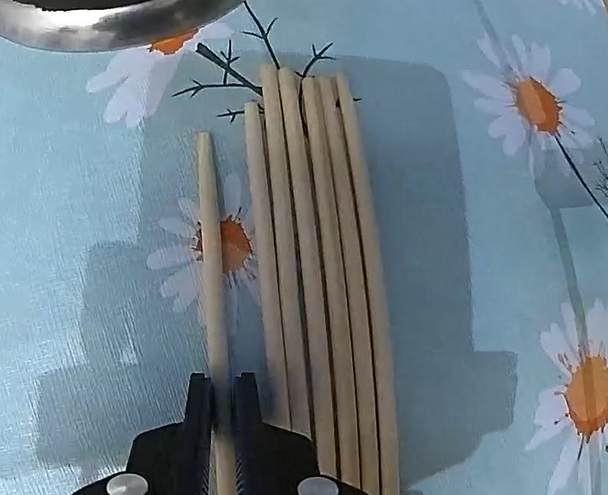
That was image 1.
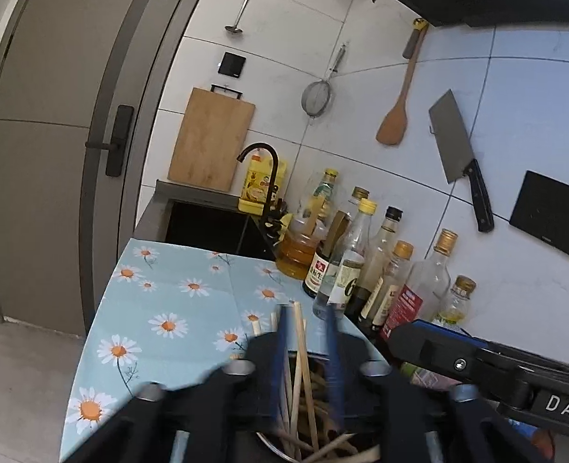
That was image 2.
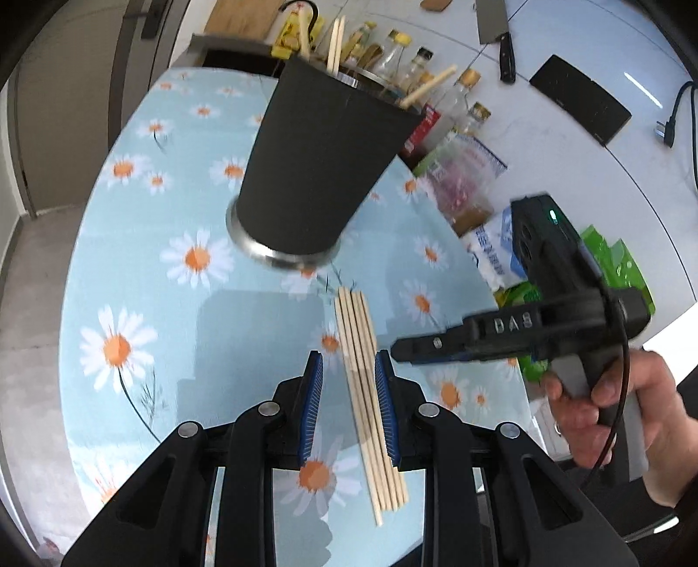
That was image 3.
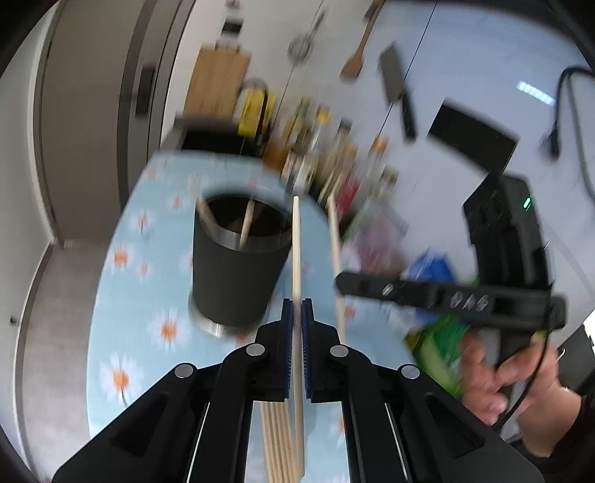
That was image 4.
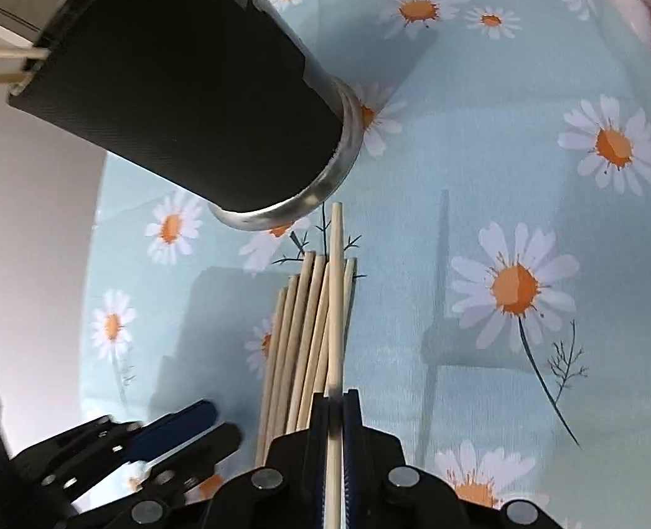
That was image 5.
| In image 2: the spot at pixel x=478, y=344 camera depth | 0.103 m |
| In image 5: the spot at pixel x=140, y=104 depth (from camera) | 0.123 m |
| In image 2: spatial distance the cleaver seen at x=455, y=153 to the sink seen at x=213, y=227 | 0.878 m |
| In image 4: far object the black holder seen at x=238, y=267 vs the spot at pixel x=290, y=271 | the spot at pixel x=290, y=271 |
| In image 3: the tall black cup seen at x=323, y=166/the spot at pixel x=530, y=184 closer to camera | the tall black cup seen at x=323, y=166 |
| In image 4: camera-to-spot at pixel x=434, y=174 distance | 0.366 m |
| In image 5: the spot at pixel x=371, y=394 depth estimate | 0.180 m |
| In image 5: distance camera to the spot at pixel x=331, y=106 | 0.197 m |
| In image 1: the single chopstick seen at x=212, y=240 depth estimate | 0.136 m |
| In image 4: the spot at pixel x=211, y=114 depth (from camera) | 0.950 m |
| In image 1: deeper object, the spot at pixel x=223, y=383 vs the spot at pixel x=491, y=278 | the spot at pixel x=491, y=278 |
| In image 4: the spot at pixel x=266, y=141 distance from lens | 0.981 m |
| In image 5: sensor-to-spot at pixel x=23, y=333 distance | 0.670 m |
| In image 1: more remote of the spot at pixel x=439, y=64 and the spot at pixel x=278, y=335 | the spot at pixel x=439, y=64 |
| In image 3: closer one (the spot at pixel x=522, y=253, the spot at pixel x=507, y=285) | the spot at pixel x=522, y=253 |
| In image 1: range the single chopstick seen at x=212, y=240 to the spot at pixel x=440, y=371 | 0.075 m |
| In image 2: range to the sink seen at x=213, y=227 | 1.089 m |
